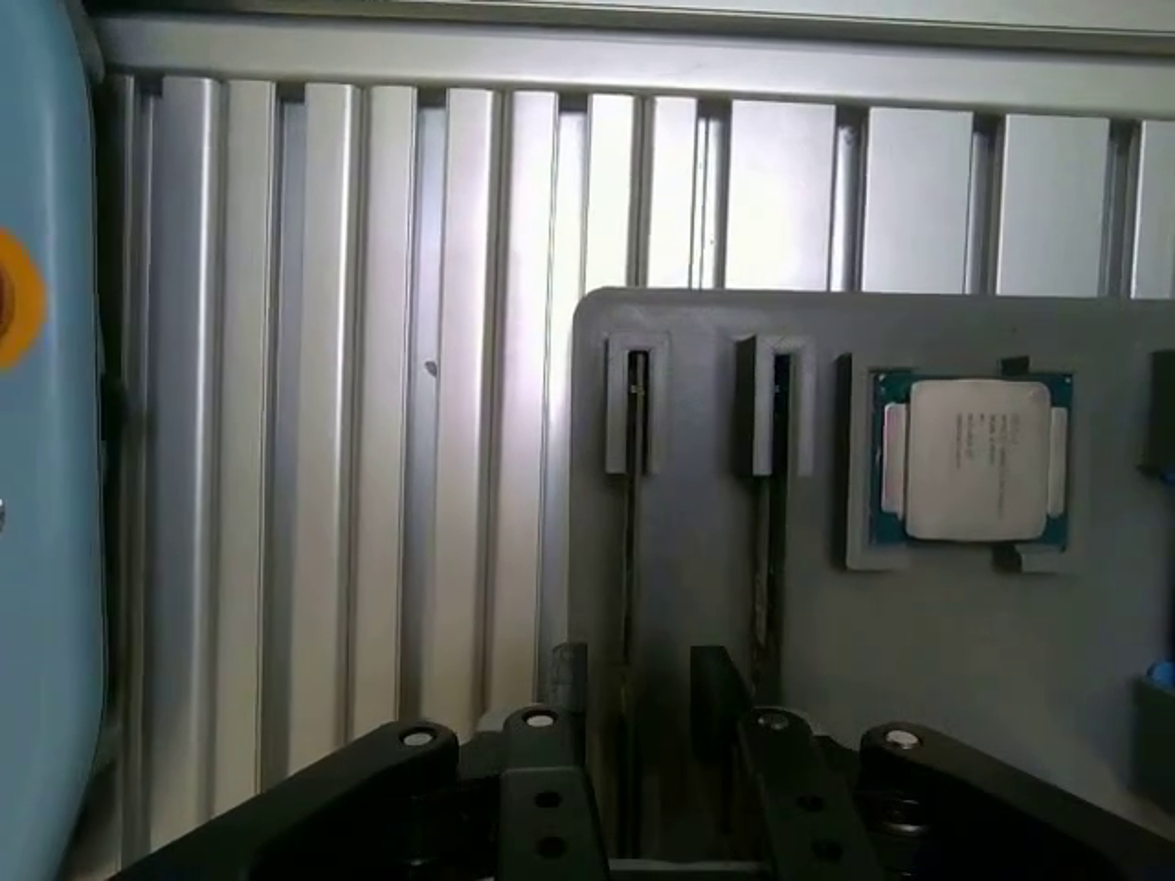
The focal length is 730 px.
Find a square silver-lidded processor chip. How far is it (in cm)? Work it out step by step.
Location: (977, 459)
Endpoints: (977, 380), (977, 540)
Apparent span = 540 - 380 = 160 px
True span ~ 4.2 cm
Distance = focal length * true span / apparent span = 730 * 4.2 / 160 = 19.2 cm
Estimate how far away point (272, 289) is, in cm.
20.9
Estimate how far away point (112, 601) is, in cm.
20.8
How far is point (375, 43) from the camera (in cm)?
20.6
